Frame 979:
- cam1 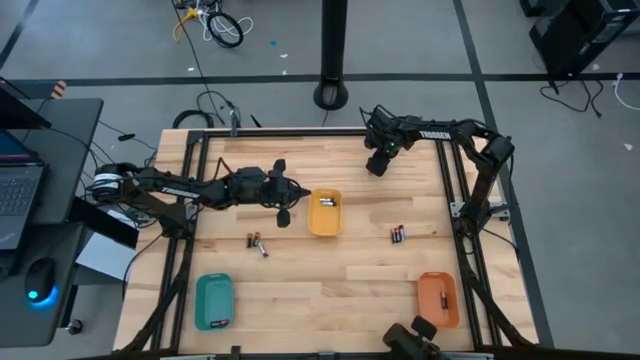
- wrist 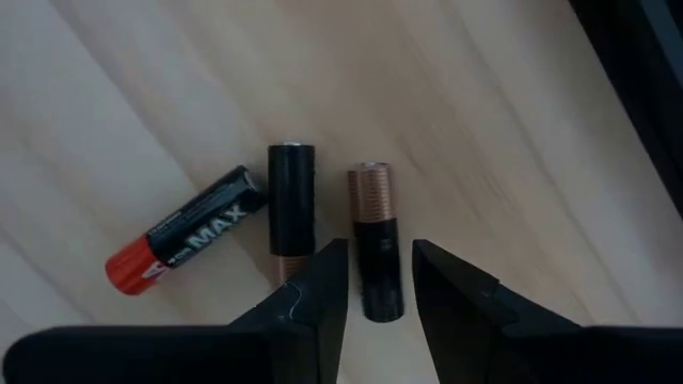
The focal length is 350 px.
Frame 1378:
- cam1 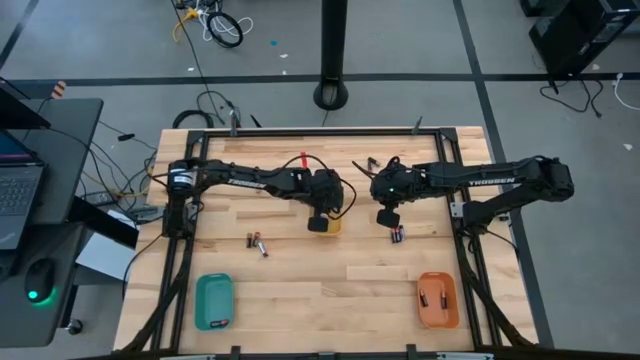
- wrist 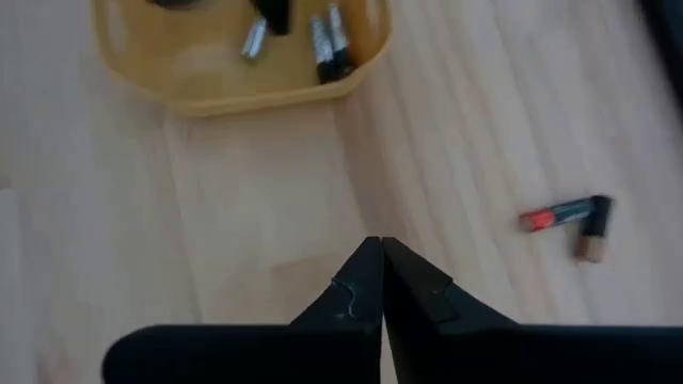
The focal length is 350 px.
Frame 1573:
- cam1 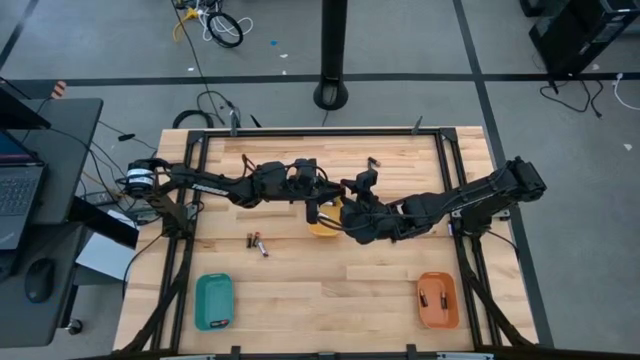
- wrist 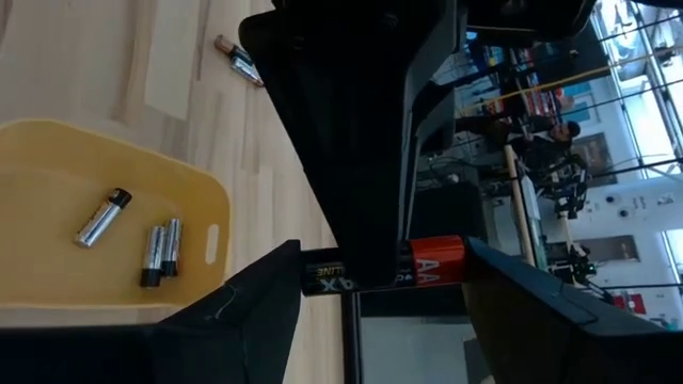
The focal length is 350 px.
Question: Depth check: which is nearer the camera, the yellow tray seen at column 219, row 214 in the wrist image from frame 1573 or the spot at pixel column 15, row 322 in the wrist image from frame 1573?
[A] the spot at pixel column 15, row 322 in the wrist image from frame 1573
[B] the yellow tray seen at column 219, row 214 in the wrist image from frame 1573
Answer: A

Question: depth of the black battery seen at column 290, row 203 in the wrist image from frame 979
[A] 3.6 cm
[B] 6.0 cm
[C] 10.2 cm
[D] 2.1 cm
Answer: C

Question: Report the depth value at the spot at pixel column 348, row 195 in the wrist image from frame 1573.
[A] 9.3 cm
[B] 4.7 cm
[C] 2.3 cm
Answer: A

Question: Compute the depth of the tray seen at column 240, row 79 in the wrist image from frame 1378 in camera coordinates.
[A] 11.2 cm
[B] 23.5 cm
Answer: B

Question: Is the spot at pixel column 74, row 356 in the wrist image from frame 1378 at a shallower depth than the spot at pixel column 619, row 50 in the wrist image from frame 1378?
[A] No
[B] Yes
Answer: B

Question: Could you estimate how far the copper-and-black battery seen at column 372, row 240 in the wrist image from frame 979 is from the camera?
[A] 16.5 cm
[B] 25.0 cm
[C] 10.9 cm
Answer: C

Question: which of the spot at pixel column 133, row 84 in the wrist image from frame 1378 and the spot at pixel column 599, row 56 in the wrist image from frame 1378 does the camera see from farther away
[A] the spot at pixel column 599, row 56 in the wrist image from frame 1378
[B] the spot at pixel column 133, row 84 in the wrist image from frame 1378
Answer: A

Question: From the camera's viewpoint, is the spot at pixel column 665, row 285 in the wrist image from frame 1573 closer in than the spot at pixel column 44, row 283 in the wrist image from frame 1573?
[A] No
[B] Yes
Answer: A

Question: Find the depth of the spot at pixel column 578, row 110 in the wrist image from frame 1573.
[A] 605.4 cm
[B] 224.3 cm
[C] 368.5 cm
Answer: C

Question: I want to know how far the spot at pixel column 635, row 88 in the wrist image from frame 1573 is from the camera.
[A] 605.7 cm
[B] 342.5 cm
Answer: B

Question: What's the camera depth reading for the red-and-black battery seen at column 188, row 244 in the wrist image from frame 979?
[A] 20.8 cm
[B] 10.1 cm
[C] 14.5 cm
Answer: B

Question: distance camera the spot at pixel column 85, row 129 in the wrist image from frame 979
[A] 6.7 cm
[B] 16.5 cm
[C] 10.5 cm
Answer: C

